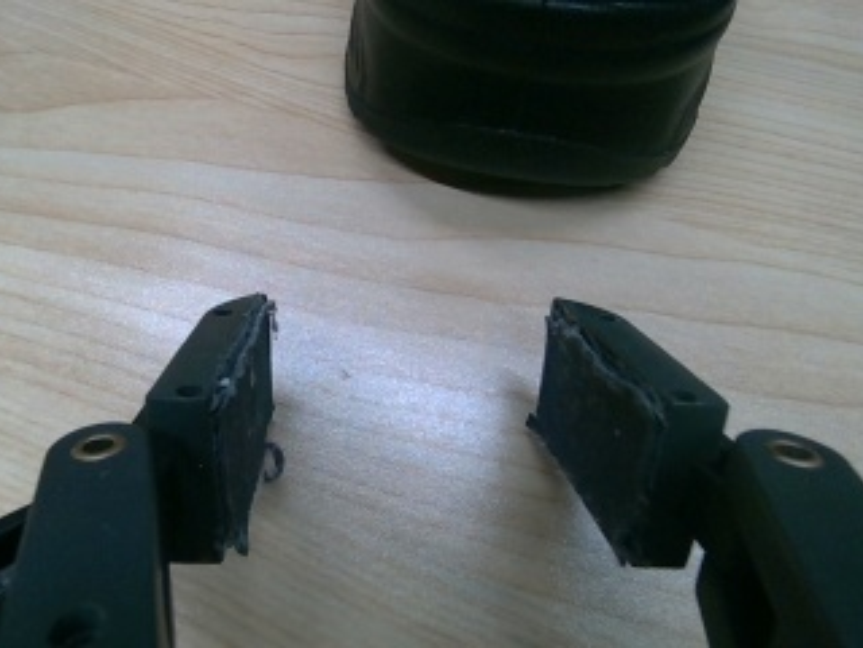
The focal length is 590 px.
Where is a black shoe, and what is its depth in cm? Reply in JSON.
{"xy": [529, 90], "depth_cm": 11.5}
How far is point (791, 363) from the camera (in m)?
0.12
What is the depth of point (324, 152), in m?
0.14
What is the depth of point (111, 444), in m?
0.07
